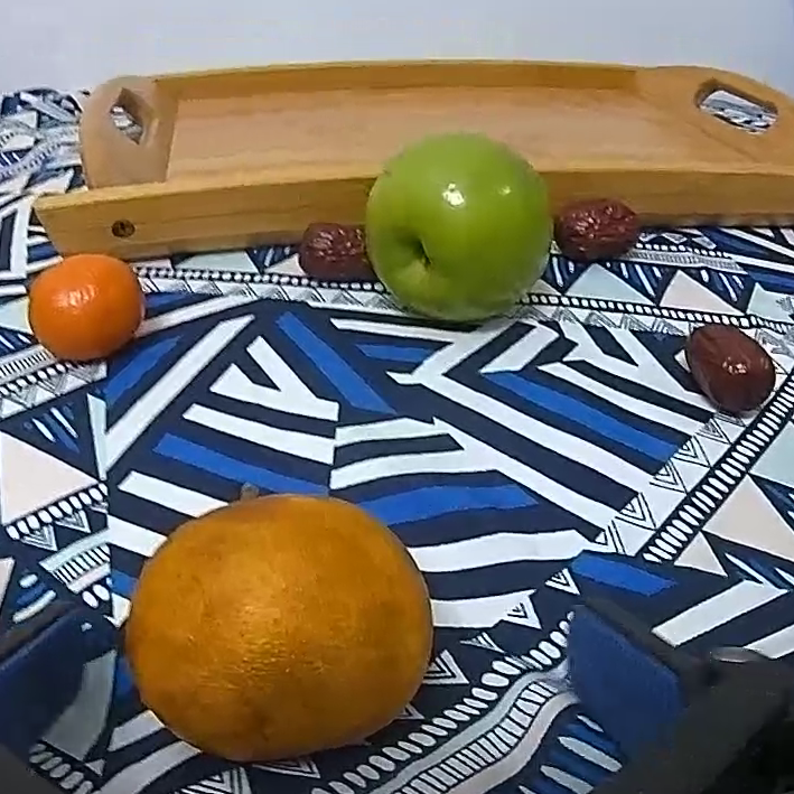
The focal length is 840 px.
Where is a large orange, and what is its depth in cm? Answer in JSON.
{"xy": [280, 619], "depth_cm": 11.5}
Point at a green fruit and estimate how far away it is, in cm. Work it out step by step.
Location: (455, 209)
Edge pixels: (458, 133), (458, 320)
Size in the image = 320 - 133 = 187 px
Actual size ~ 5.5 cm
Depth = focal length * actual size / size in the image = 840 * 5.5 / 187 = 24.7 cm
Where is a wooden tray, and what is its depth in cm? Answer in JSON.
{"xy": [274, 129], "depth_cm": 41.5}
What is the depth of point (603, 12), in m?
0.659
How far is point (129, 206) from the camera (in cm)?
27.9
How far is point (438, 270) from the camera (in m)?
0.233
